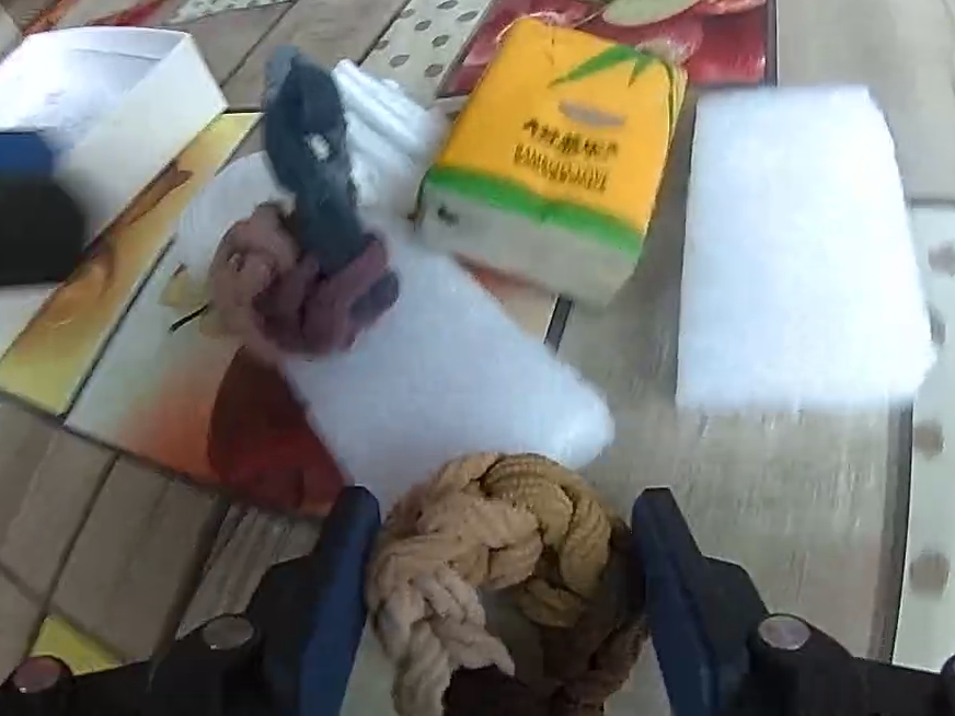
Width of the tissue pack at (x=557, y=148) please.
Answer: Around 54 mm across.
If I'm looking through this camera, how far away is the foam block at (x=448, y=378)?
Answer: Depth: 141 mm.
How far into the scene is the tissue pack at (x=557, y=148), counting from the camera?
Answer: The depth is 157 mm.
